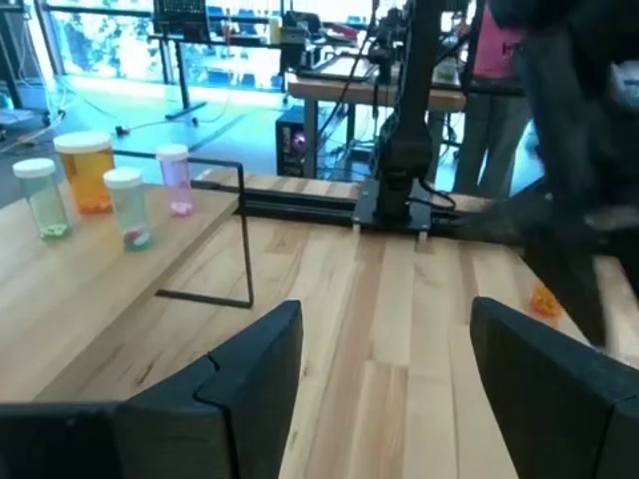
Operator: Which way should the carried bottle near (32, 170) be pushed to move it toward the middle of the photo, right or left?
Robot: right
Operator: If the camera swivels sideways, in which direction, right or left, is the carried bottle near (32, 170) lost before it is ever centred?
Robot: right
